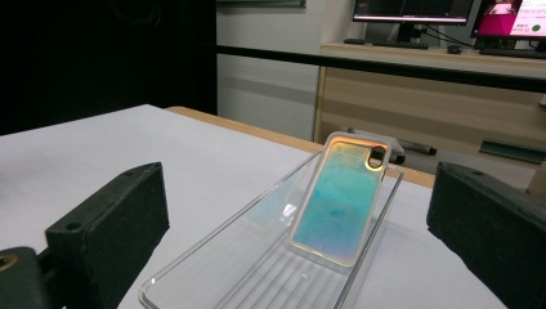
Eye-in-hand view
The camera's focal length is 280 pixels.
(1) From this vantage point, how far off is the point at column 165, row 17?
Solution: roughly 1.54 m
(2) which is deeper the point at column 26, row 282 or the point at column 107, row 14
Solution: the point at column 107, row 14
(3) The point at column 267, row 238 or the point at column 394, row 131: which one is farther away from the camera?
Solution: the point at column 394, row 131
(4) Estimate the distance between the camera and the point at column 301, row 113.
Solution: roughly 1.65 m
(5) Guess how far the point at column 349, row 243 is from the lens.
Solution: roughly 0.27 m
